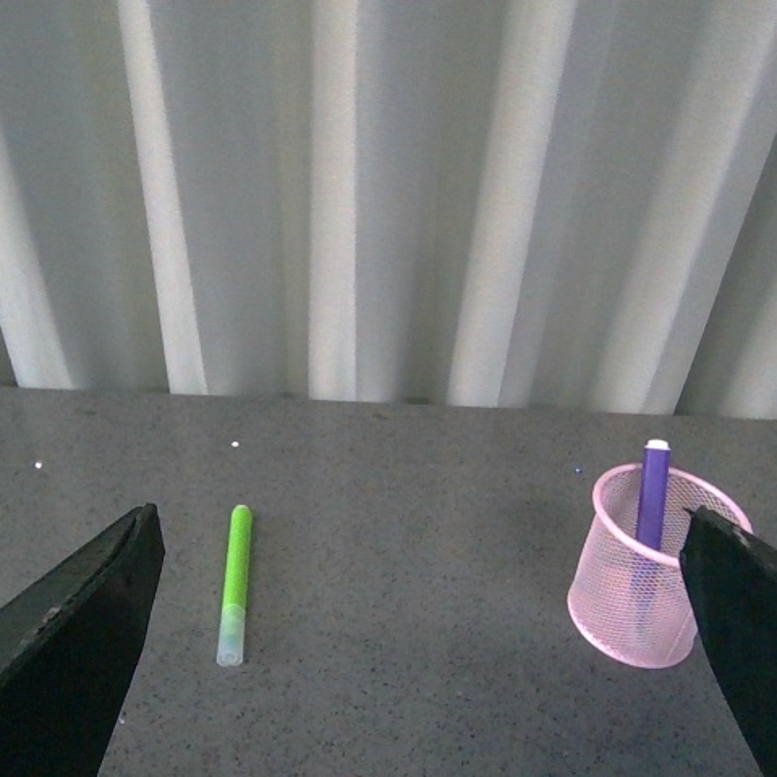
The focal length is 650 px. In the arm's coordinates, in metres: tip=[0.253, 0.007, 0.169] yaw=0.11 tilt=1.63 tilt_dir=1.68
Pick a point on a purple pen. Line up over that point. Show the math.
Purple pen: pixel (658, 452)
Spot straight below the gripper: below the image
Gap right in the image ≈ 0.185 m
Gap up in the image ≈ 0.265 m
Image right, in the arm's axes = (cos(yaw), sin(yaw)) = (cos(0.11), sin(0.11)) = (0.994, 0.110)
Image up, in the arm's axes = (-sin(yaw), cos(yaw)) = (-0.110, 0.994)
Move = gap right * image right + gap up * image up = 0.185 * (0.994, 0.110) + 0.265 * (-0.110, 0.994) = (0.155, 0.284) m
Goal = tip + move = (0.253, 0.007) + (0.155, 0.284) = (0.408, 0.291) m
Distance to move = sqrt(0.155^2 + 0.284^2) = 0.324 m
Lined up to begin with (within 0.02 m)? 0.324 >= 0.02, so no
